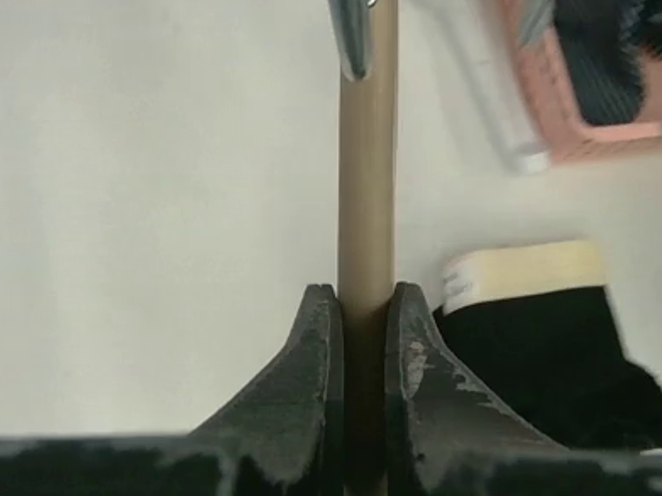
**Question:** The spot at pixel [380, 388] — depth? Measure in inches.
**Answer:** Estimated at 3.7 in.

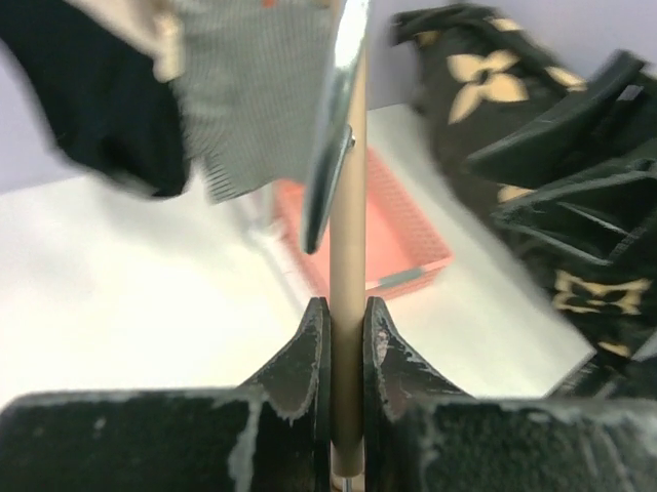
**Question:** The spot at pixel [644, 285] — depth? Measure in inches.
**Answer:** Estimated at 24.4 in.

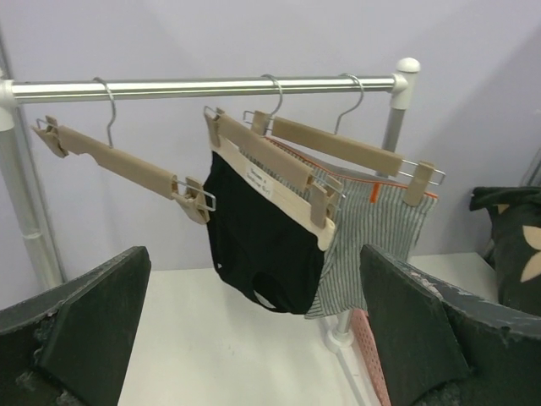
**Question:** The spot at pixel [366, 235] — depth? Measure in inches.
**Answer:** Estimated at 20.5 in.

